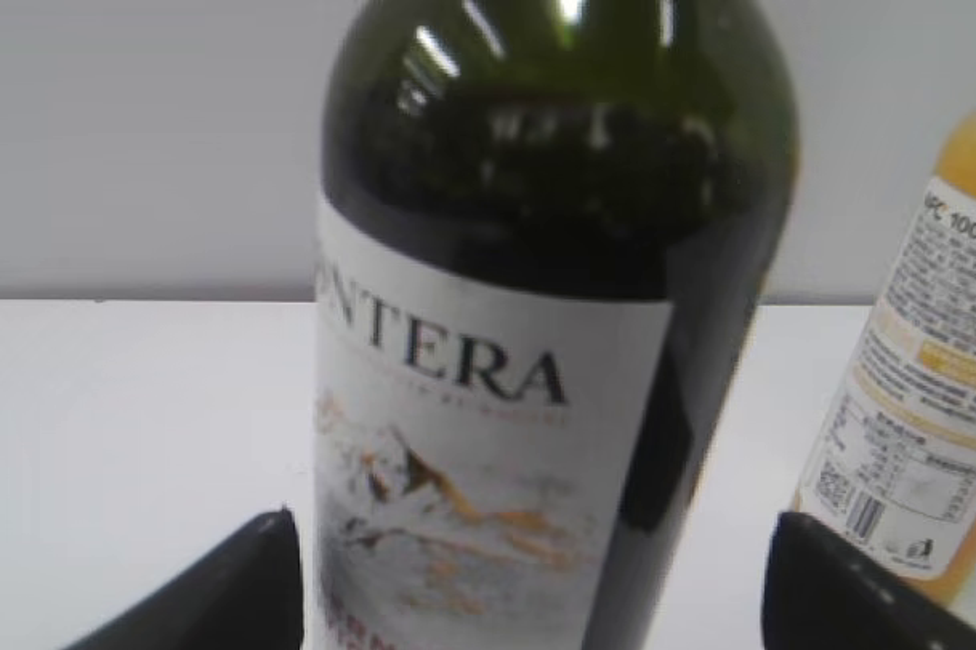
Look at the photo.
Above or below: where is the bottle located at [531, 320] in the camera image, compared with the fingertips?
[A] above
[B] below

[A]

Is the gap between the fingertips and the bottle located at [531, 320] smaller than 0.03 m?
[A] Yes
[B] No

[B]

